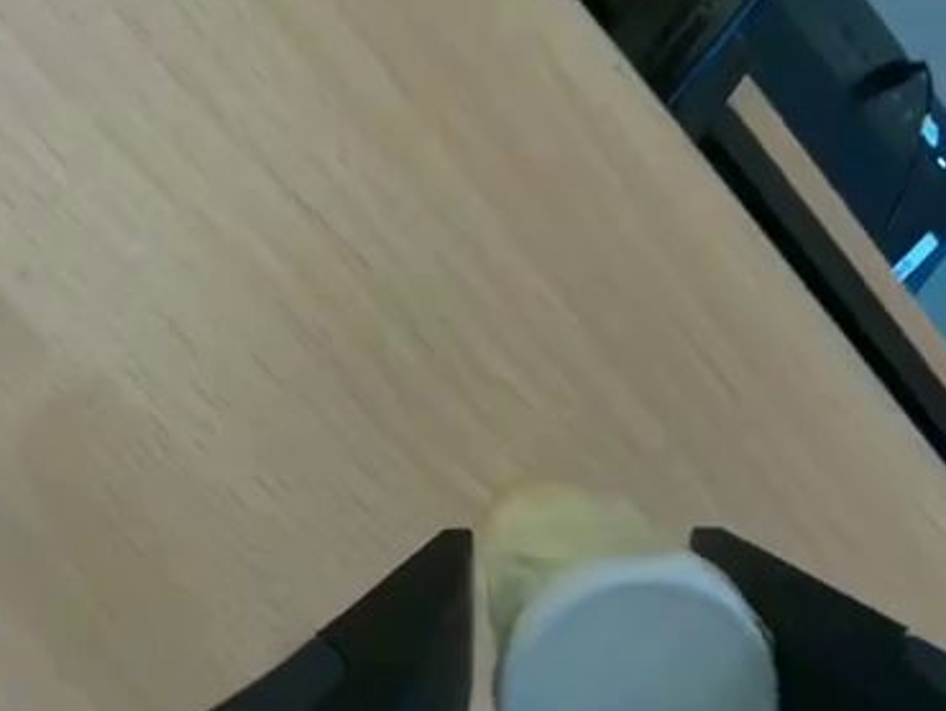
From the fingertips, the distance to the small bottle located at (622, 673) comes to 3.6 cm.
